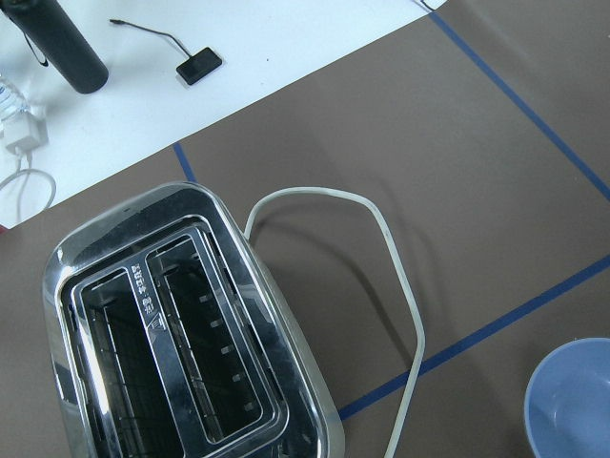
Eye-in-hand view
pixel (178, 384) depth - 28.5 centimeters
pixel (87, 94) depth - 69.1 centimeters
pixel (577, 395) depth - 37.9 centimeters
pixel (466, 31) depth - 53.0 centimeters
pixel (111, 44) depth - 71.6 centimeters
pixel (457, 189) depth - 45.0 centimeters
